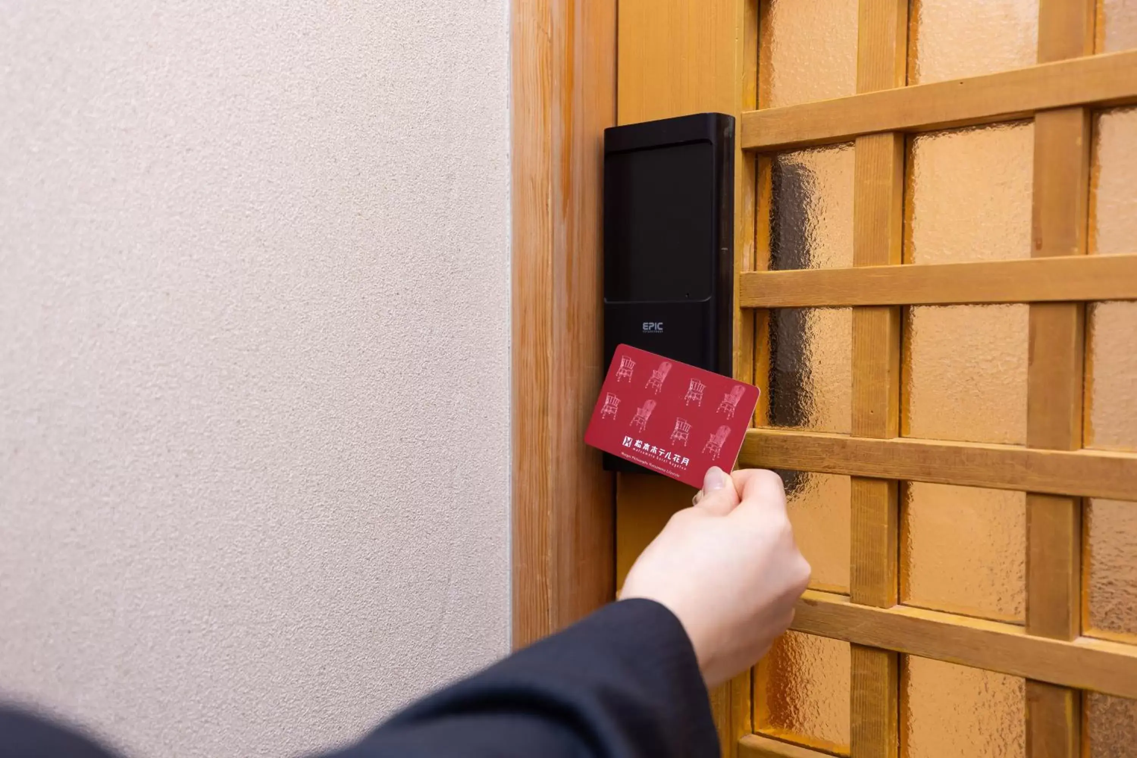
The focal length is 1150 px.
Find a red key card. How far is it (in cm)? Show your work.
Pixel: (671, 415)
Opposite edges: (598, 401), (744, 431)
Size in the image = √((744 − 598)² + (431 − 401)²) = 149 px
Real size ≈ 8.3 cm
Depth = focal length × real size ÷ size in the image = 1150 × 8.3 ÷ 149 = 64.1 cm
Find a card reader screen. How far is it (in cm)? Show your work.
Pixel: (660, 224)
Opposite edges: (653, 300), (666, 146)
Size in the image = √((666 − 653)² + (300 − 146)²) = 155 px
Real size ≈ 9.0 cm
Depth = focal length × real size ÷ size in the image = 1150 × 9.0 ÷ 155 = 66.8 cm
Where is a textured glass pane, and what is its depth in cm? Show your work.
Pixel: (970, 194)
Opposite edges: (923, 263), (1019, 122)
Size in the image = √((1019 − 923)² + (263 − 122)²) = 171 px
Real size ≈ 9.0 cm
Depth = focal length × real size ÷ size in the image = 1150 × 9.0 ÷ 171 = 60.5 cm
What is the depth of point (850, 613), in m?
0.64
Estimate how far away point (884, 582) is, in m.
0.63
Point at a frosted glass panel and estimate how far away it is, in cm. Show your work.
Pixel: (964, 550)
Opposite edges: (907, 483), (1023, 622)
Size in the image = √((1023 − 907)² + (622 − 483)²) = 181 px
Real size ≈ 9.7 cm
Depth = focal length × real size ÷ size in the image = 1150 × 9.7 ÷ 181 = 61.6 cm
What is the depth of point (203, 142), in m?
0.53
